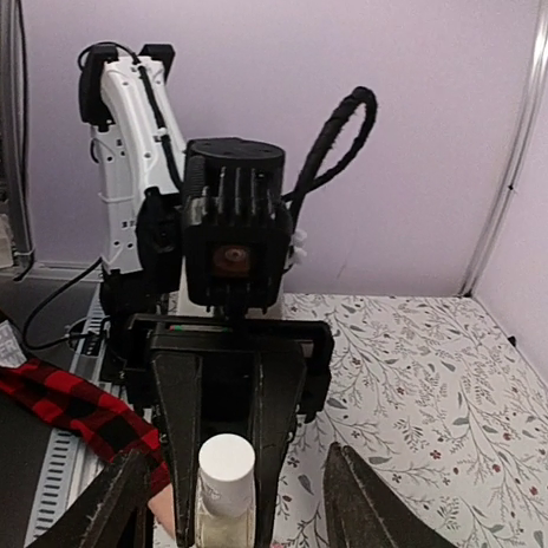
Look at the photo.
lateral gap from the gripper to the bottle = Left by 0.1 inches.
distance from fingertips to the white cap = 0.3 inches.
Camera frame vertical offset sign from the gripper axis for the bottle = Down.
